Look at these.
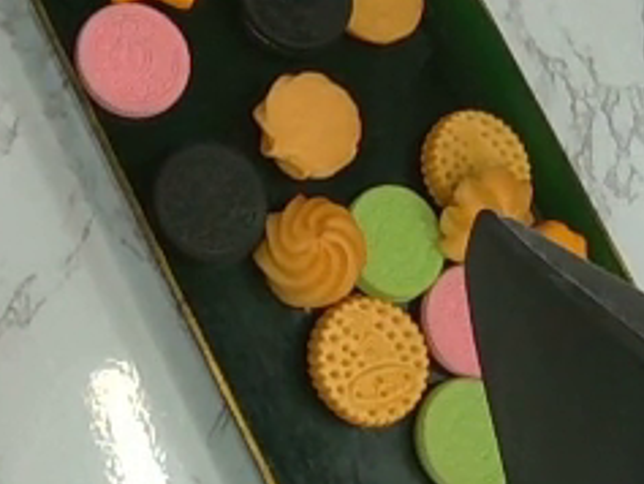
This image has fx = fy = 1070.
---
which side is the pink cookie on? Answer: left
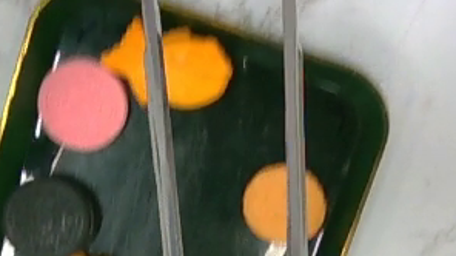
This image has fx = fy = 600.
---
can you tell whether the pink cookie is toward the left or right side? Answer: left
